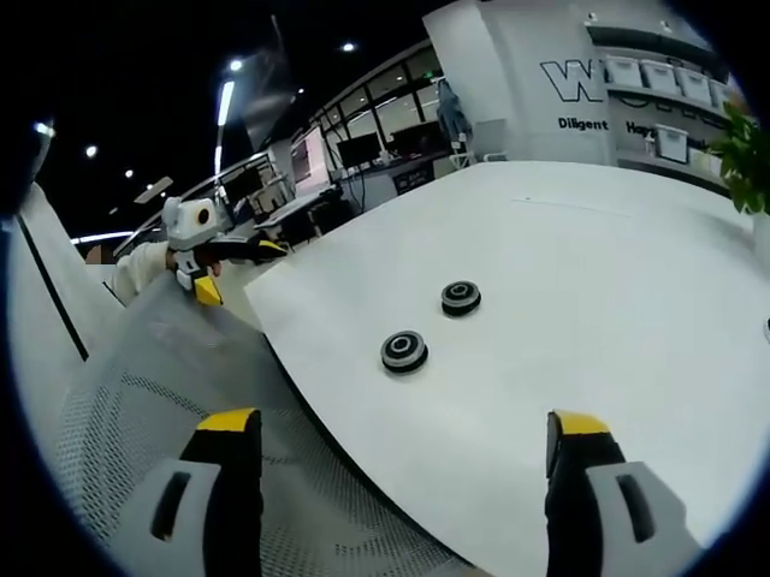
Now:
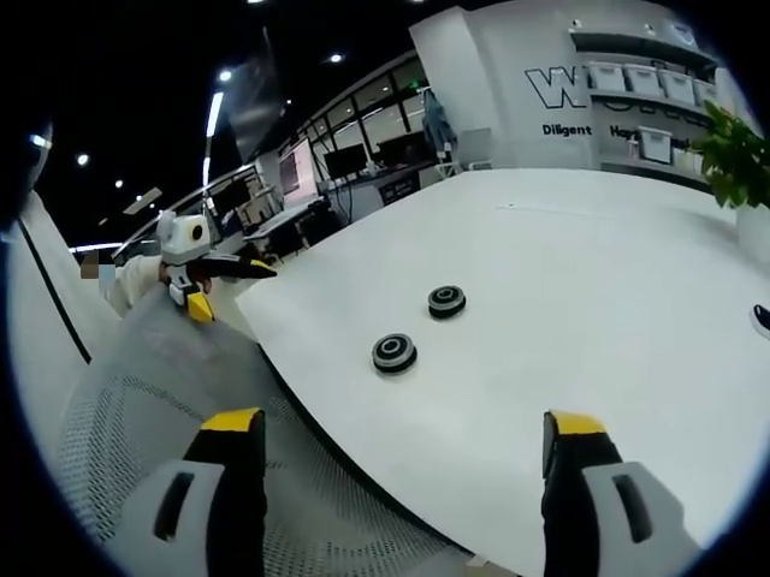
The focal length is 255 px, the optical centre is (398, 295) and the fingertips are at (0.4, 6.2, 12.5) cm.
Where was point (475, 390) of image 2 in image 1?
[489, 394]
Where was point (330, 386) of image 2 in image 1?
[336, 383]
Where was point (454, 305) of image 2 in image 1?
[468, 303]
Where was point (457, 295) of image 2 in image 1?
[472, 291]
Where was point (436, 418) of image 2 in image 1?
[446, 424]
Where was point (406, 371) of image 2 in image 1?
[416, 371]
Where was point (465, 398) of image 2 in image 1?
[477, 403]
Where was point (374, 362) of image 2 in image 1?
[383, 361]
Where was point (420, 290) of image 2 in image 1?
[434, 285]
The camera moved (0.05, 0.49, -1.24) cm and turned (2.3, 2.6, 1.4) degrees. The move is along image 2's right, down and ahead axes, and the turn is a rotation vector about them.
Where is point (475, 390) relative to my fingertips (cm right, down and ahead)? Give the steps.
Same point in image 1: (489, 394)
Lens distortion: too large to triangulate
Estimated depth ~ 19.6 cm
Right of the camera ~ 6.5 cm
Down from the camera ~ 7.9 cm
Offset = (right, down, depth) - fingertips = (6.5, 7.9, 19.6) - (0.4, 6.2, 12.5) = (6.1, 1.7, 7.1) cm
Between the fingers? no
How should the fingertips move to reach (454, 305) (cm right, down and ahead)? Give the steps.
Same point in image 1: (468, 303)
Lens distortion: small
Without the rotation = (468, 303) rotated by (-2.3, -2.6, -1.4) degrees = (456, 312)
Parallax in y = 312 - 305 = 7 px, too small to triangulate
Estimated depth ~ 27.6 cm
Right of the camera ~ 6.2 cm
Down from the camera ~ 1.2 cm
Offset = (right, down, depth) - fingertips = (6.2, 1.2, 27.6) - (0.4, 6.2, 12.5) = (5.8, -5.0, 15.1) cm
Between the fingers? no
